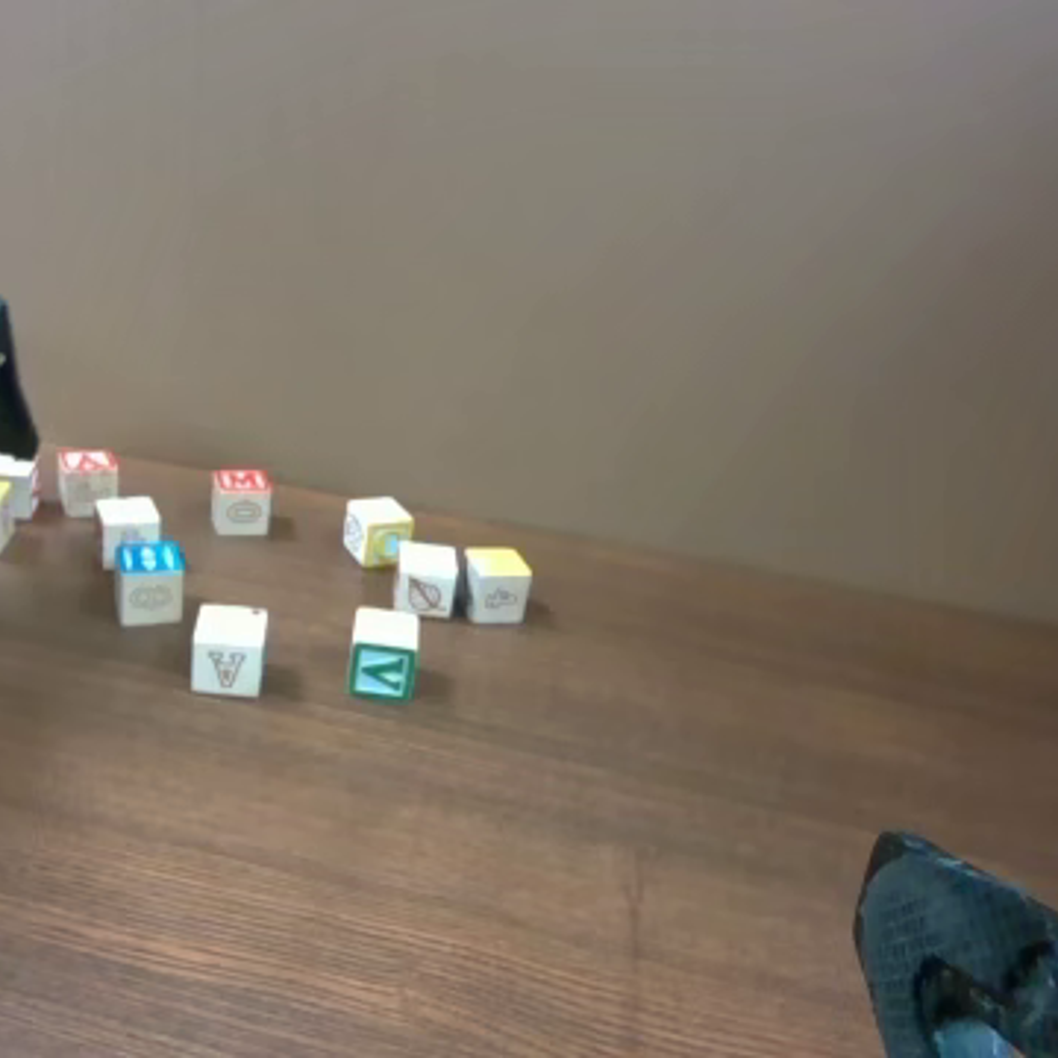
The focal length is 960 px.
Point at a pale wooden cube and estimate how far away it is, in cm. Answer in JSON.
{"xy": [151, 562], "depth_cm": 46.8}
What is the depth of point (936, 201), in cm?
53.0
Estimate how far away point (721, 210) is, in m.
0.547
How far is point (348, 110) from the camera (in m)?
0.552
